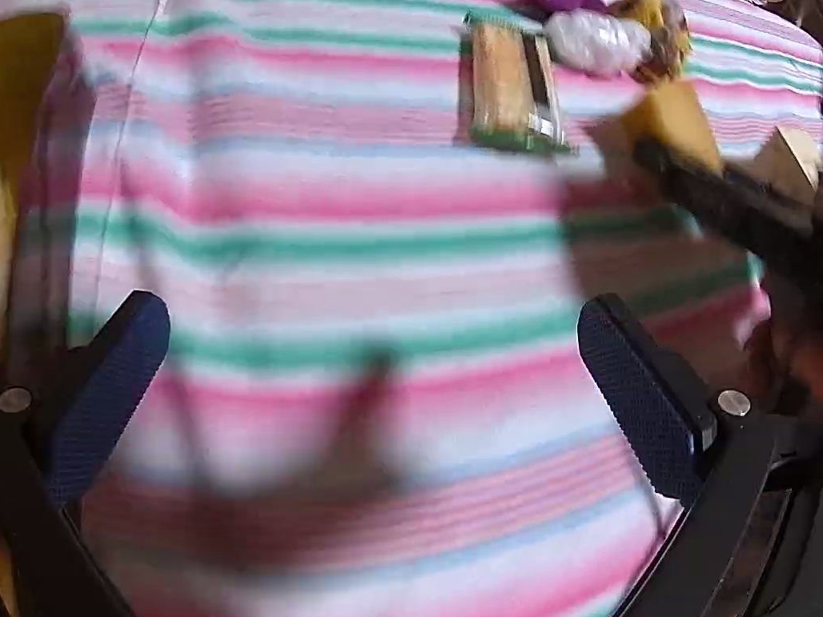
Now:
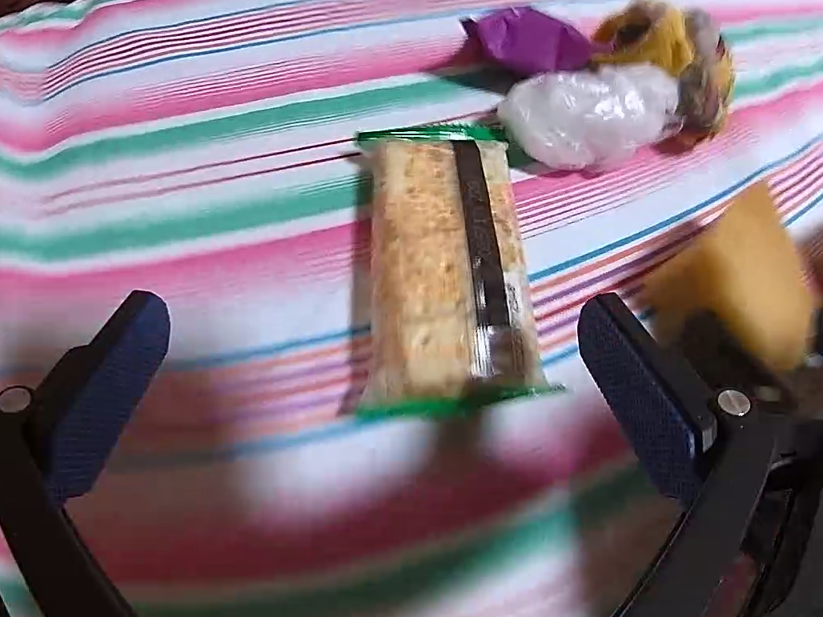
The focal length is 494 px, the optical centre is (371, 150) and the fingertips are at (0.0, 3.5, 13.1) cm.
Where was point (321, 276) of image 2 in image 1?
[442, 79]
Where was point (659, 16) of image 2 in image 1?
out of view
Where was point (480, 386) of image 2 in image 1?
[535, 128]
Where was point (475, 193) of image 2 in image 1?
[532, 55]
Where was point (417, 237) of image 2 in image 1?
[502, 60]
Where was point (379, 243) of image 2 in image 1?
[480, 60]
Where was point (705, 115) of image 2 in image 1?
[667, 60]
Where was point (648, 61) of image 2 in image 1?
[634, 19]
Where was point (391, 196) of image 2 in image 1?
[488, 41]
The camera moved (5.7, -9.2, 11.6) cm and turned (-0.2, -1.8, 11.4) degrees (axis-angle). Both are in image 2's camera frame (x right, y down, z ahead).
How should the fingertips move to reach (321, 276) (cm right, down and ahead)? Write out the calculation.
In image 1: (442, 79)
Lens distortion: small
Without the rotation = (442, 79) rotated by (0.2, 1.8, -11.4) degrees = (442, 63)
Shift in y = 63 - 276 = -213 px
Pixels from centre = 63 - 150 = -87 px
Depth = (focal length * move down - pixels from centre * move ahead) / shift = (494 * (-9.2) - (-87) * 11.6) / (-213) = (-4544.8 - (-1009.2)) / (-213) = -3535.6 / (-213) = 16.6 cm
Right of the camera = (x - centre x) * depth / focal length = (321 - 371) * 16.6 / 494 = -1.7 cm
Down from the camera = (y - centre y) * depth / focal length = (276 - 150) * 16.6 / 494 = 4.2 cm
Offset = (right, down, depth) - fingertips = (-1.7, 4.2, 16.6) - (0.0, 3.5, 13.1) = (-1.7, 0.7, 3.5) cm
Between the fingers? no
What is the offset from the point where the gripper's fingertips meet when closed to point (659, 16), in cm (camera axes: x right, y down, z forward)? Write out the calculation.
In image 1: out of view, so can't triangulate
Depth by eye ≈ 18.5 cm
Right of the camera ≈ 12.7 cm
Down from the camera ≈ -5.9 cm
Offset = (right, down, depth) - fingertips = (12.7, -5.9, 18.5) - (0.0, 3.5, 13.1) = (12.7, -9.4, 5.4) cm
Between the fingers? no
